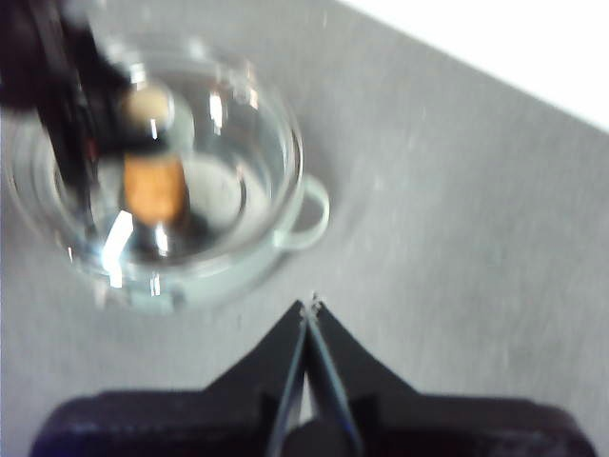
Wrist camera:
Operator: Guess how far the potato at 153,188 is from the lens.
Robot: 39.0 centimetres.
Operator: how far away is the pot at 286,234 from the camera in this shot
Robot: 39.5 centimetres.
Operator: Give me the range from the camera to the point at 85,155.
Robot: 33.8 centimetres.
Operator: Compute the depth of the point at 530,152 in camera coordinates.
Robot: 62.8 centimetres.
Operator: how far away is the point at 581,421 from the camera in this shot
Robot: 49.8 centimetres.
Operator: How far would I have to move to get from the pot at 286,234 to the potato at 153,188 in a straight line?
Robot: 12.7 centimetres.
Operator: If you stretched a string from the point at 530,152 straight to the point at 75,54, how long would it be?
Robot: 58.5 centimetres.
Operator: What's the range from the camera to the point at 99,270?
Robot: 33.5 centimetres.
